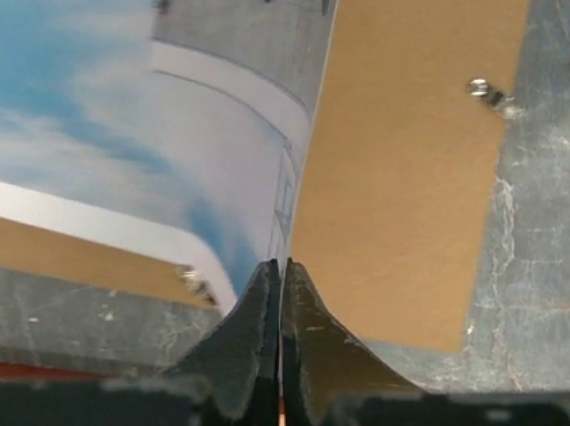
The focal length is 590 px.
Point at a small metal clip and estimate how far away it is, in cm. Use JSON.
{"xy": [497, 99], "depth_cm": 24.3}
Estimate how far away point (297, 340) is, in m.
0.095
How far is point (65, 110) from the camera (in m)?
0.245
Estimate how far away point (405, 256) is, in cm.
24.7
